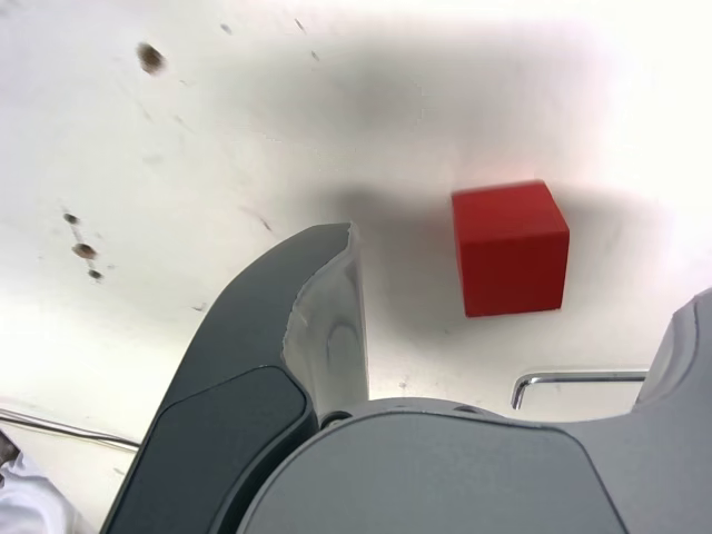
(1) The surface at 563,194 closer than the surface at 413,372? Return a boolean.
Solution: true
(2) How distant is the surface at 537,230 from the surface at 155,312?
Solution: ~21.4 centimetres
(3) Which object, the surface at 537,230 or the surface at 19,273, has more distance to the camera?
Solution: the surface at 19,273
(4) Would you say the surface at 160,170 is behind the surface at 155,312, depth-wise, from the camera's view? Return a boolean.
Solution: false
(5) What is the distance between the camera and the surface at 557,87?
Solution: ~16.2 centimetres
